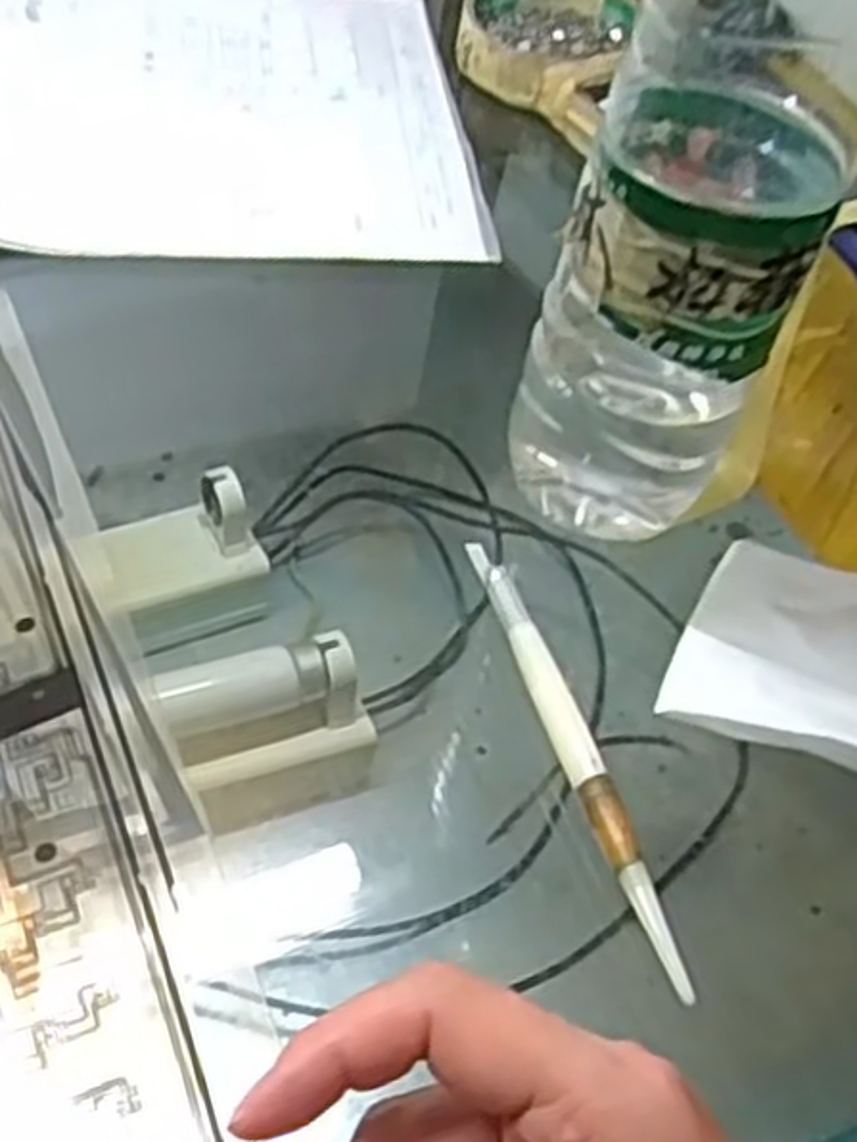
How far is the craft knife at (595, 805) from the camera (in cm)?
33.5
